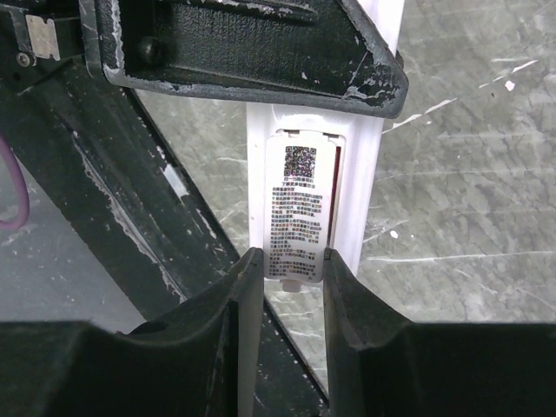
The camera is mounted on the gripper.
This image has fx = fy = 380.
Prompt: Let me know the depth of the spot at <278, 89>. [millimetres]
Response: 110 mm

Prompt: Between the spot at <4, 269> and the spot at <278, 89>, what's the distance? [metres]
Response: 0.407 m

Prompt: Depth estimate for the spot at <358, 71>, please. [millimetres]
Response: 106 mm

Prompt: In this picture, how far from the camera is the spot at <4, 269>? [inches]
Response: 15.6 in

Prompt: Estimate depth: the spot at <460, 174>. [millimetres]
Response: 288 mm

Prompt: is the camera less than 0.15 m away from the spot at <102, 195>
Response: No

